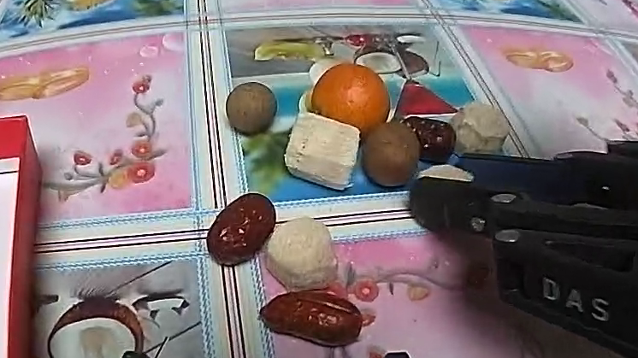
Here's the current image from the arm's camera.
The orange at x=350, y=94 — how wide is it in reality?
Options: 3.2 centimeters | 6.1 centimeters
3.2 centimeters
